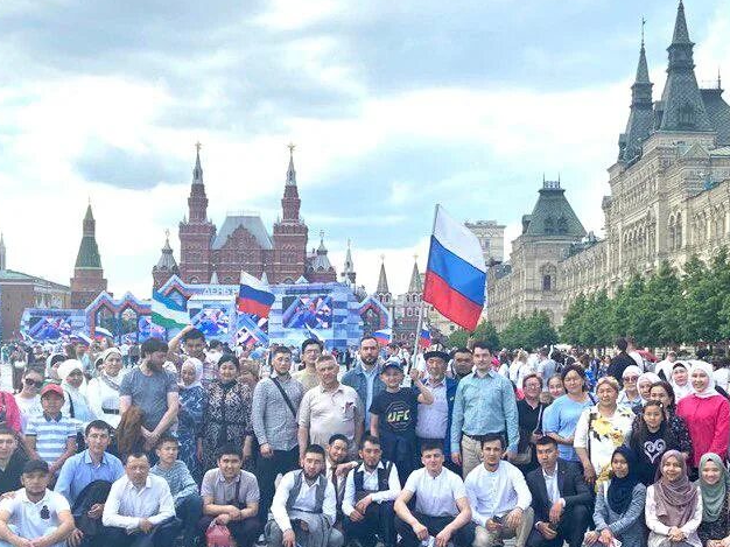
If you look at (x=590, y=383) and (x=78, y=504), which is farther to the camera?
(x=590, y=383)

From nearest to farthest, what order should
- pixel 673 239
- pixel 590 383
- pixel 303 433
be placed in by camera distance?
pixel 303 433 < pixel 590 383 < pixel 673 239

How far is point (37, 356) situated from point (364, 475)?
939 inches

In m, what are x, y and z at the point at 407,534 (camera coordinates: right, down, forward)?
(0.42, 2.57, 10.31)

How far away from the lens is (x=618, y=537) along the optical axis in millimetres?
9063

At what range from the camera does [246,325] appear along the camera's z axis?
33.6 m

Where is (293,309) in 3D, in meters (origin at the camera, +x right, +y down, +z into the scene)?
(-2.20, 1.14, 32.95)

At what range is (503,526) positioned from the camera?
9.81m

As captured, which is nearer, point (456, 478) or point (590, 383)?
point (456, 478)

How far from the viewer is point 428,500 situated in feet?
33.1

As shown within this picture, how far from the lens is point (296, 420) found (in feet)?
35.9

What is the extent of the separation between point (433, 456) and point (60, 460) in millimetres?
3837

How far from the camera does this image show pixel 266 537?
1095 centimetres

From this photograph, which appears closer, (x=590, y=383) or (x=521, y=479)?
(x=521, y=479)

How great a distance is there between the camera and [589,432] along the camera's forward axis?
10078 mm

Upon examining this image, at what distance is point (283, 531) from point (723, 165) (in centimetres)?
6722

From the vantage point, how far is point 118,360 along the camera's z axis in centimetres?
1295

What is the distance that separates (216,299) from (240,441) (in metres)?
28.7

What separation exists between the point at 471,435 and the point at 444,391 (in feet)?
2.95

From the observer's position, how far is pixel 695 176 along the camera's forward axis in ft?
231

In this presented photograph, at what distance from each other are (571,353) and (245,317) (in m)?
13.8

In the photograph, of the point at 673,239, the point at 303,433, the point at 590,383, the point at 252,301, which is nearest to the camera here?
the point at 303,433

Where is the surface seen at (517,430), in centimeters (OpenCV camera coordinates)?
(155, 161, 1072)
